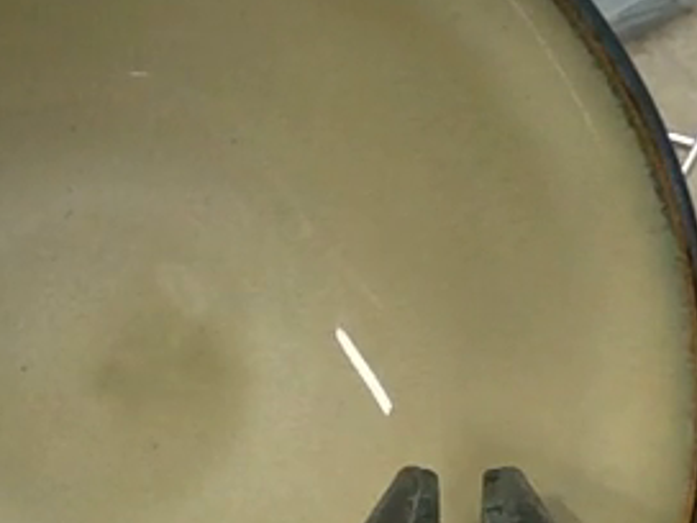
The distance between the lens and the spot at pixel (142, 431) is 16.3 cm.
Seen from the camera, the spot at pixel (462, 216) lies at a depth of 15.5 cm.
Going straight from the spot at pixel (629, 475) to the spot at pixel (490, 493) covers 2.6 cm.
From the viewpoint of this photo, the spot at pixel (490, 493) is 12.8 cm away.
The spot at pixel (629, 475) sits 14.4 cm from the camera.
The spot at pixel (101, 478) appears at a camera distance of 16.2 cm.
